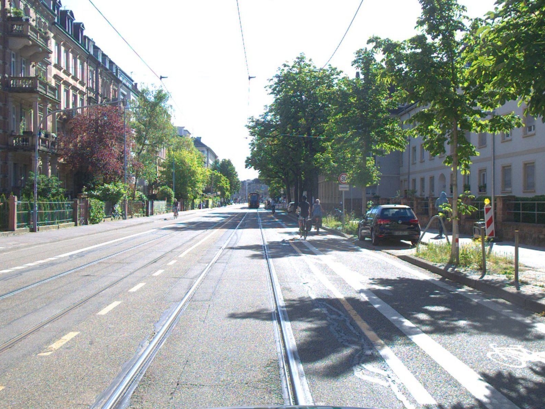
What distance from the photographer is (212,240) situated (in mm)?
20704

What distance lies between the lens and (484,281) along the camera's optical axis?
10161 millimetres

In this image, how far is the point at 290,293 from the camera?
8.90 metres

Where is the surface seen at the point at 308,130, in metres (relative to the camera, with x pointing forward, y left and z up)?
(47.05, -3.03, 6.06)

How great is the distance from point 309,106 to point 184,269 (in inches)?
1527

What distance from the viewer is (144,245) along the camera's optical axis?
17.9 m

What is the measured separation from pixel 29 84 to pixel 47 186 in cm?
754

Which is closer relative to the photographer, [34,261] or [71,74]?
[34,261]

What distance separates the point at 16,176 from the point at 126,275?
3118 cm

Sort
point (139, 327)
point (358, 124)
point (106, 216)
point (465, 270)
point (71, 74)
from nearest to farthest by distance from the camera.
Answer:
point (139, 327) < point (465, 270) < point (358, 124) < point (106, 216) < point (71, 74)

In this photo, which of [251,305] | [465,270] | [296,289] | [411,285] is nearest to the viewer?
[251,305]

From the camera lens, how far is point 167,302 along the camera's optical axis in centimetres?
815

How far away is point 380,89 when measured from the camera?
25.7 metres

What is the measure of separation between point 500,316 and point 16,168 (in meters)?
37.5

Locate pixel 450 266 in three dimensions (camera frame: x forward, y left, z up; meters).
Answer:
(12.31, -3.98, -1.31)

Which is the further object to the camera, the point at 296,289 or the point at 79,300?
the point at 296,289

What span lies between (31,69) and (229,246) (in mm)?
29308

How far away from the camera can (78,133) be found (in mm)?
43808

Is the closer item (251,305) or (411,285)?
(251,305)

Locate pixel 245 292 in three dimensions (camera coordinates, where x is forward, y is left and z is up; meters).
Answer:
(8.98, 0.44, -1.37)

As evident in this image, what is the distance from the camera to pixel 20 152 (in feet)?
126

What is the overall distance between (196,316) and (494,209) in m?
16.6

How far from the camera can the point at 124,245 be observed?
717 inches
